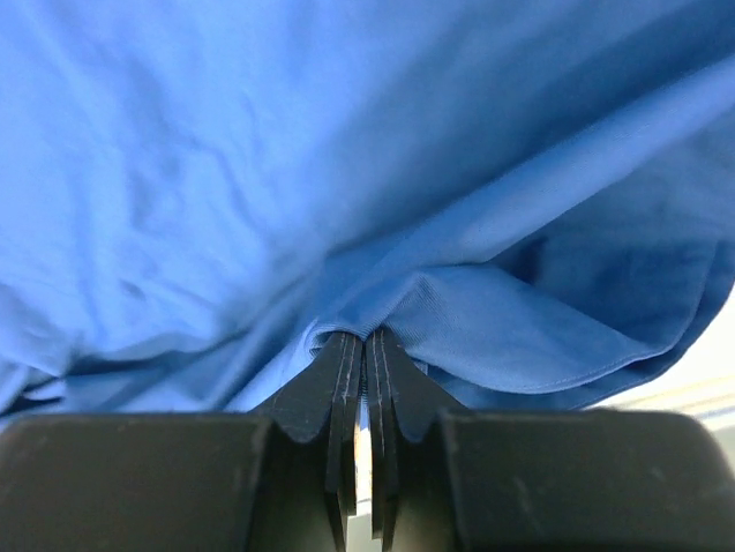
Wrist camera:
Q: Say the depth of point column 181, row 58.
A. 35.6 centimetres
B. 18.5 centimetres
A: B. 18.5 centimetres
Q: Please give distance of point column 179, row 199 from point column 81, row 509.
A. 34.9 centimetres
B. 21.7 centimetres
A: B. 21.7 centimetres
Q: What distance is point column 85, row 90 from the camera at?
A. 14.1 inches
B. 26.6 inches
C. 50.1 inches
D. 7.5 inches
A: D. 7.5 inches
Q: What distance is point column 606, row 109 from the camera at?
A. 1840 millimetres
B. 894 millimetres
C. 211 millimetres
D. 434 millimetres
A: C. 211 millimetres
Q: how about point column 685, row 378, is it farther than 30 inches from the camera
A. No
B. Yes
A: A. No
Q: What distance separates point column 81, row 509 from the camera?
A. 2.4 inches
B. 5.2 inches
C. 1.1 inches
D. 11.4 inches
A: C. 1.1 inches
